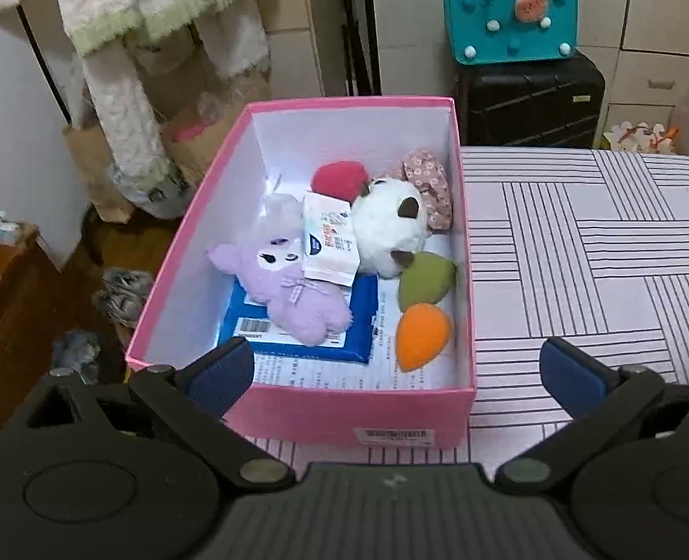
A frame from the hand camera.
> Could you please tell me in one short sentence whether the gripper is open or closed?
The gripper is open.
> From this vantage point, how far off is the tissue pack at x=330, y=242?
About 34.1 cm.
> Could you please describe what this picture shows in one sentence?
A robot gripper is in front of an open pink box holding plush toys, a small white packet, a blue package and green and orange objects, set on a striped surface in a cluttered room.
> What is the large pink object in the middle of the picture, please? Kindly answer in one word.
Box
